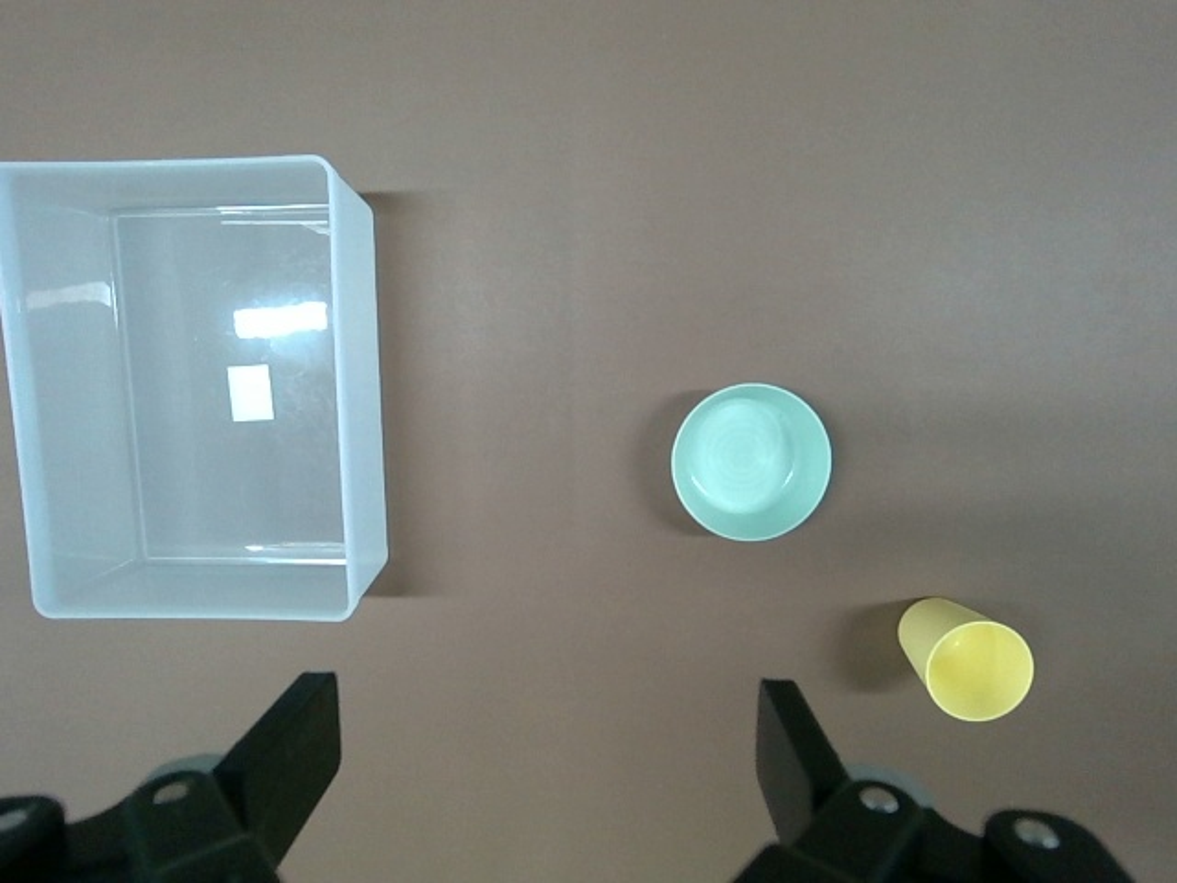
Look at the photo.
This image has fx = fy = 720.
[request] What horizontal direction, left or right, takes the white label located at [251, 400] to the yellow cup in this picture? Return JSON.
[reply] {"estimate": "right"}
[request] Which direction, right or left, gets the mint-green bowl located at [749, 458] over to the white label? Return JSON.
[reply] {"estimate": "left"}
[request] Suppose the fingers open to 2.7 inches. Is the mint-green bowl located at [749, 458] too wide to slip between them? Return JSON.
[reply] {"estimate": true}
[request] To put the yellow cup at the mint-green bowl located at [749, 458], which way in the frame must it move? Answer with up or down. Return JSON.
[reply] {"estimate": "up"}
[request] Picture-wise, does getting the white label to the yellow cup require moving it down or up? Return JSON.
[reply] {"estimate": "down"}
